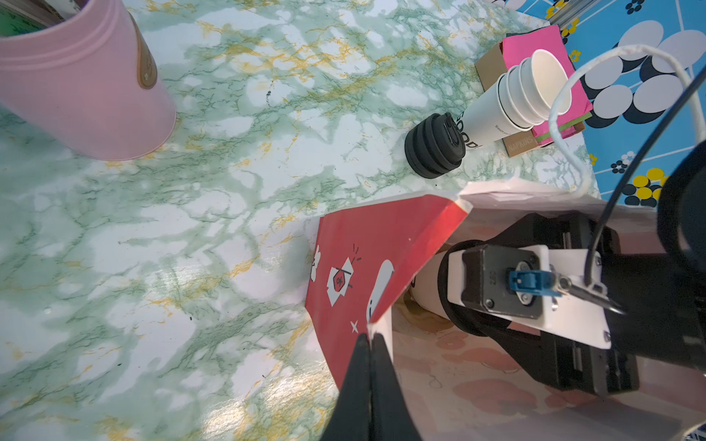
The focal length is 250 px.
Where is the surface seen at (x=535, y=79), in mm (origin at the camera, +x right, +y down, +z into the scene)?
(212, -148, 314)

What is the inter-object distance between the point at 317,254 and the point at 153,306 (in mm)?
168

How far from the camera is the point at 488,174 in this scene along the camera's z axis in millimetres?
483

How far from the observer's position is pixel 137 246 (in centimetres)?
25.1

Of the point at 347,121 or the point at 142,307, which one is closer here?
the point at 142,307

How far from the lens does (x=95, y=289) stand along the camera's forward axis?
0.765 feet

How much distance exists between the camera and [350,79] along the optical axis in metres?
0.391

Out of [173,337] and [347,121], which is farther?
[347,121]

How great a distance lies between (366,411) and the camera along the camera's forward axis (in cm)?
6.1

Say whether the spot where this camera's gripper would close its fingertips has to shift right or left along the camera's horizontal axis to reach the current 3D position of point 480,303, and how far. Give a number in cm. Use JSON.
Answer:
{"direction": "right", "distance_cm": 5.8}

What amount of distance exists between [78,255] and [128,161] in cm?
9.3

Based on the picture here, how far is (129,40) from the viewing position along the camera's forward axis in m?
0.180

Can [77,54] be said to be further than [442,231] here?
Yes

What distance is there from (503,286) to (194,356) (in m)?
0.299

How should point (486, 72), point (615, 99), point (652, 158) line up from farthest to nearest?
point (615, 99) → point (652, 158) → point (486, 72)

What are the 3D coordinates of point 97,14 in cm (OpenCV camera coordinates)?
(-16.3, -10.6, 14.8)

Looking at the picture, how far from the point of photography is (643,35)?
58.7 cm

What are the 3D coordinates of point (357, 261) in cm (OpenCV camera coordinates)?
(-0.6, 3.2, 15.0)

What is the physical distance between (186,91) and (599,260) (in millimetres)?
418

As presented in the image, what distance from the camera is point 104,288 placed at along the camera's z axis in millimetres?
236

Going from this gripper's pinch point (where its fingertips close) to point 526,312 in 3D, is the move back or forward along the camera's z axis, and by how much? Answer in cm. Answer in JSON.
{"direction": "forward", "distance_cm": 3.6}

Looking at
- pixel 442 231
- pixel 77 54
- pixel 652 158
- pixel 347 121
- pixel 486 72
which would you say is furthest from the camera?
pixel 652 158

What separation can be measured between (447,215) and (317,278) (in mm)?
176

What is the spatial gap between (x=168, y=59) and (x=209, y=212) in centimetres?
17.7

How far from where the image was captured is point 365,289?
0.415ft

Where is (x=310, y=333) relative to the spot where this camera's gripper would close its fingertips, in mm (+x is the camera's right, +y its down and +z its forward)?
(-70, 97, 208)

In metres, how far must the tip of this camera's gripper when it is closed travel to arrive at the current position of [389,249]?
0.040
